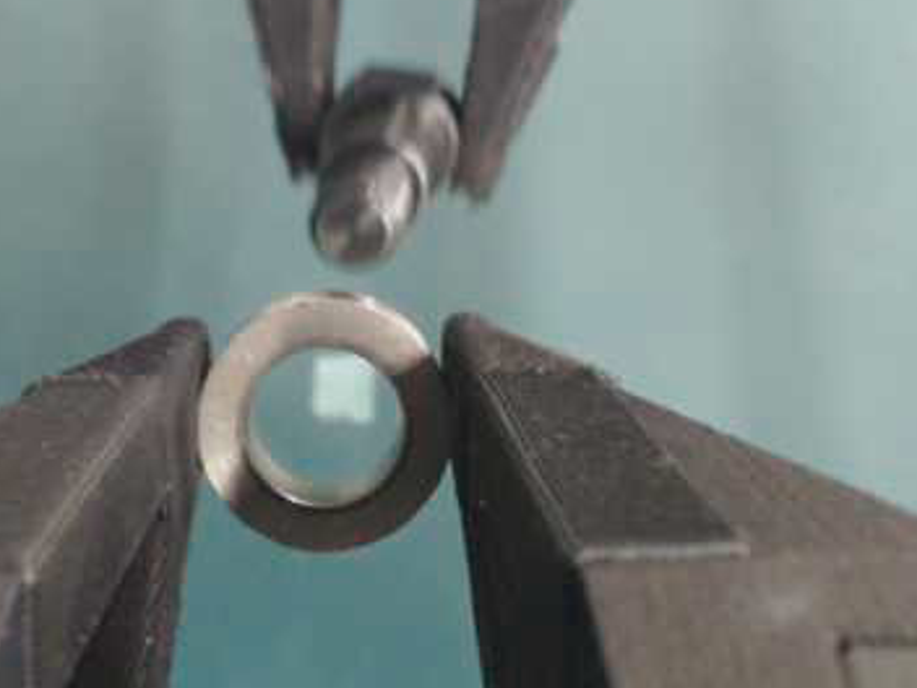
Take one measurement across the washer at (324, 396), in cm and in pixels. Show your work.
True span ≈ 2.5 cm
Edges: (324, 293), (324, 551)
Apparent span = 551 - 293 = 258 px
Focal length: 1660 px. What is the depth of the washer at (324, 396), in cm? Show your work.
Distance from the camera = focal length × true span / apparent span = 1660 × 2.5 / 258 = 16.1 cm
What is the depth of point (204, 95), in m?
0.375
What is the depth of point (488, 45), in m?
0.202
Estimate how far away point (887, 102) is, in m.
0.398
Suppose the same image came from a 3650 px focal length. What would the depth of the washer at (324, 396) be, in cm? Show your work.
Distance from the camera = focal length × true span / apparent span = 3650 × 2.5 / 258 = 35.4 cm
